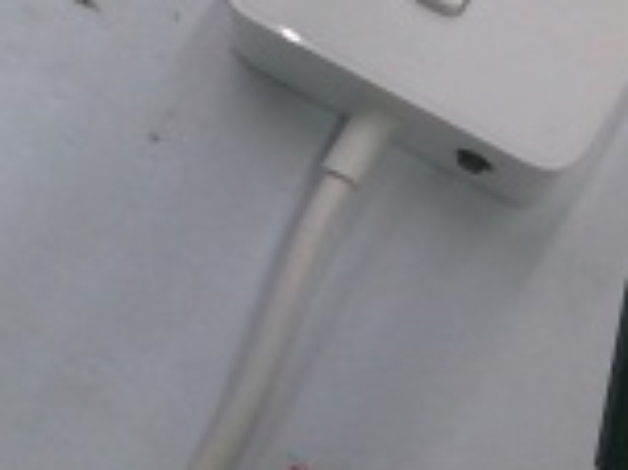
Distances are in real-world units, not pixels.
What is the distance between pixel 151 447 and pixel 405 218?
8.3 cm

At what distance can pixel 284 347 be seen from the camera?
216 millimetres

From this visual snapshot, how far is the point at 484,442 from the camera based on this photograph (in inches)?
8.43

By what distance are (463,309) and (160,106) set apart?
91 millimetres

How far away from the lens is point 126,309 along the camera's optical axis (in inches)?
8.69

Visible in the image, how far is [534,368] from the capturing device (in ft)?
0.713

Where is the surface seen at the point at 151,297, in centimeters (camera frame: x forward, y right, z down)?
(22.1, -4.1, 1.6)

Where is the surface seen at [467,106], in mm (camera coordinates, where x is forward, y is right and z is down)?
(199, 31, -27)

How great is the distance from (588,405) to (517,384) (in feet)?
0.054

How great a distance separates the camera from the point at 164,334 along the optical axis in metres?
0.219

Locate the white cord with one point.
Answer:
[239, 430]

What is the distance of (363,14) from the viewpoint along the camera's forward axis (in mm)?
203

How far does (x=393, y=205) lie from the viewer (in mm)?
225

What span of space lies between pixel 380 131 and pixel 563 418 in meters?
0.079

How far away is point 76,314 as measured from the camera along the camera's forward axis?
22.1 cm

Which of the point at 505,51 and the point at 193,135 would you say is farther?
the point at 193,135
